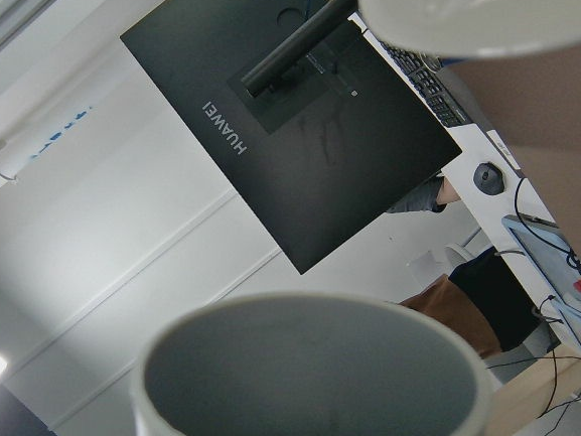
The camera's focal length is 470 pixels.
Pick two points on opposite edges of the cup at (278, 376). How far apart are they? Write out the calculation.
Physical size: about 8.6 cm
Edges: (133, 376), (486, 376)
Size in the image = 486 - 133 = 353 px
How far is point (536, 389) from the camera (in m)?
1.489
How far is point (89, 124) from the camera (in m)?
2.496
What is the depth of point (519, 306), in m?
1.811
